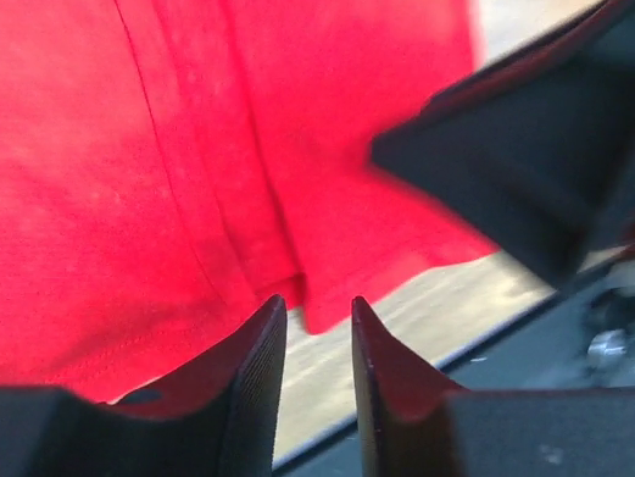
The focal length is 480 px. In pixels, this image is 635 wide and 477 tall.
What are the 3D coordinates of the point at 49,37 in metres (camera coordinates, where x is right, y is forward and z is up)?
(-0.084, 0.154, 0.063)

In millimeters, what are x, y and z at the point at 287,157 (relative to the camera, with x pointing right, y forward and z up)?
(-12, 195, 33)

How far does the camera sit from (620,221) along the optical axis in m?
0.11

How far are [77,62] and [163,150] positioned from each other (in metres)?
0.04

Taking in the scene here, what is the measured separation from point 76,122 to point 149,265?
0.178ft

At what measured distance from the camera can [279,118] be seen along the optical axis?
191mm

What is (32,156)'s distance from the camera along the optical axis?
0.16 meters

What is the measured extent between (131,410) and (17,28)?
0.14 metres

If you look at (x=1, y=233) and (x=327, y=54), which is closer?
(x=1, y=233)

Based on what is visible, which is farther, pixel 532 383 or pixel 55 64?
pixel 532 383

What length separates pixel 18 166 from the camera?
15.6 centimetres

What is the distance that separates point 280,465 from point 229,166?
0.467 feet

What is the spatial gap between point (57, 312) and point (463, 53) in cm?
20.8

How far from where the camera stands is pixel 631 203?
0.11 m

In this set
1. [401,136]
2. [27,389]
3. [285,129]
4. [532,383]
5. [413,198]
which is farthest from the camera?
[532,383]

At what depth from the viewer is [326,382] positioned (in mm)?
228

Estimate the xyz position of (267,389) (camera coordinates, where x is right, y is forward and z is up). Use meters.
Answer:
(-0.012, 0.111, -0.035)

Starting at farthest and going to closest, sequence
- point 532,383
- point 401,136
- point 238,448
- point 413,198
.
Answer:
1. point 532,383
2. point 413,198
3. point 401,136
4. point 238,448

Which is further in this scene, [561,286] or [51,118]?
[51,118]

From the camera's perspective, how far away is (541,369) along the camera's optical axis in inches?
11.92

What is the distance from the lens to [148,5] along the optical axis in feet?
0.54

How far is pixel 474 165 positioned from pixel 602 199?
0.118 ft

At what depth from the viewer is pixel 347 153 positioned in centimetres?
20.6
